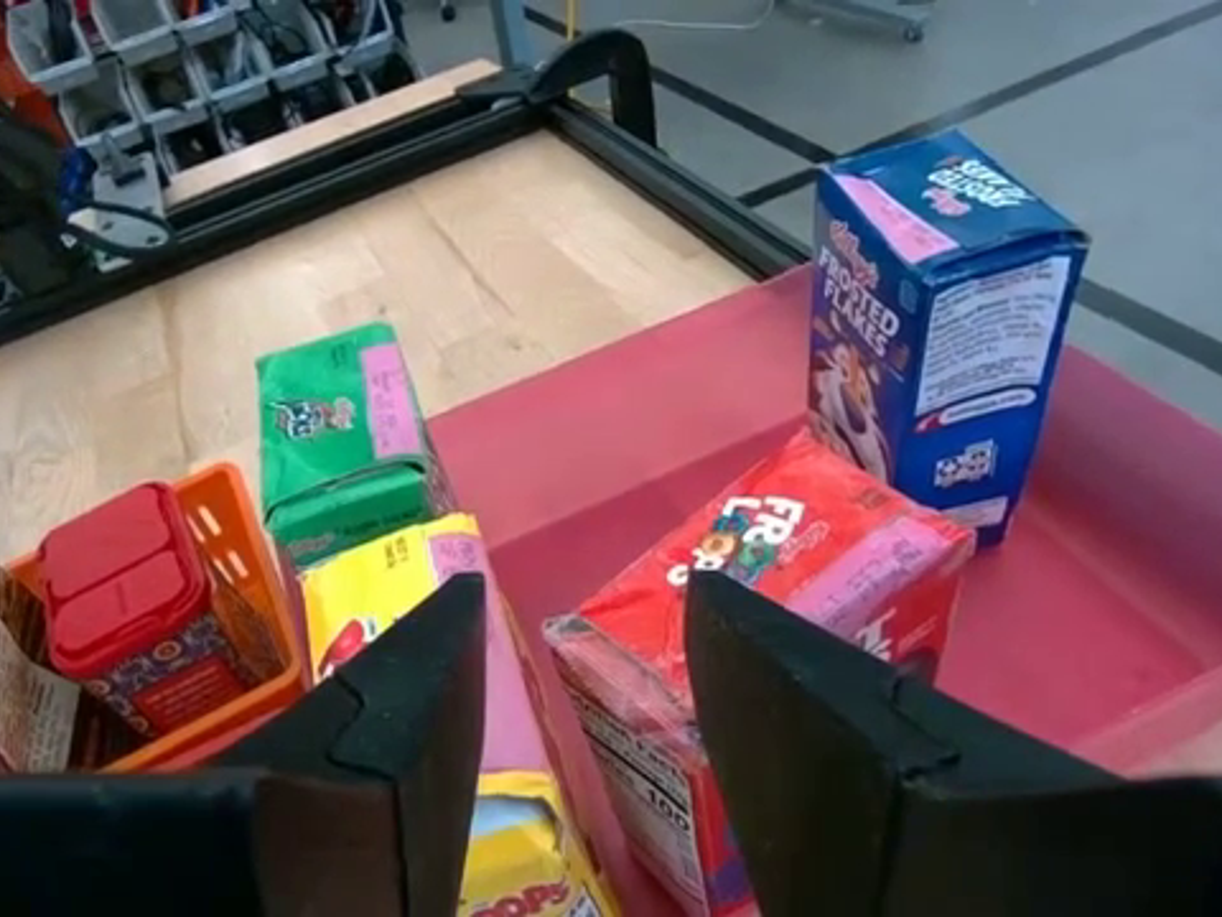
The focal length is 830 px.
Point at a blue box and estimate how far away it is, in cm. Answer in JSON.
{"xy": [948, 255], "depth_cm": 20.6}
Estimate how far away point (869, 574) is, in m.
0.148
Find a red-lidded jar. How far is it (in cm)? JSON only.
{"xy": [133, 632], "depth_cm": 23.1}
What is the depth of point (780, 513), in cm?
15.9
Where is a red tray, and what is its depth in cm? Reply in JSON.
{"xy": [1136, 612], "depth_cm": 25.3}
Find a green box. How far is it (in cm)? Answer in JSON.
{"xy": [355, 485], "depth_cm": 19.7}
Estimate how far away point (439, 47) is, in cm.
313.7
